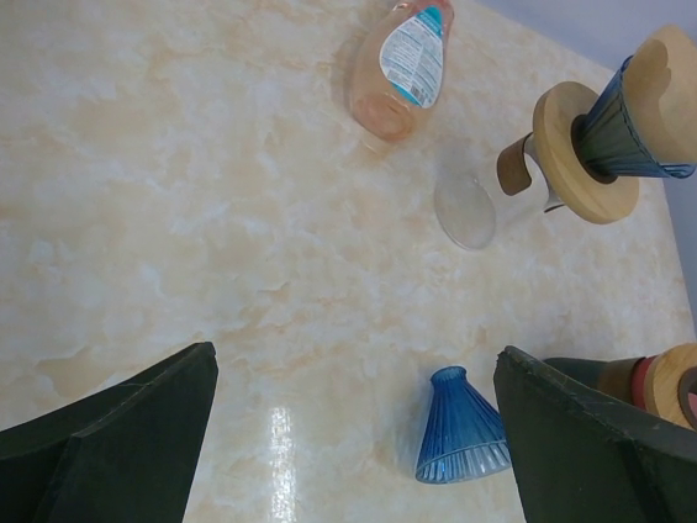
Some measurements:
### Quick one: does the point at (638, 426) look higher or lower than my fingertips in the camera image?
lower

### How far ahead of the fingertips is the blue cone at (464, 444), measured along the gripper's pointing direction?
66 mm

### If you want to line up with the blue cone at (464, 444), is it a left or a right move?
right

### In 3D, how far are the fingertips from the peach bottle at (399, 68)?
358 mm

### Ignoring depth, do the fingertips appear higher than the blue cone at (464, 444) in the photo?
yes

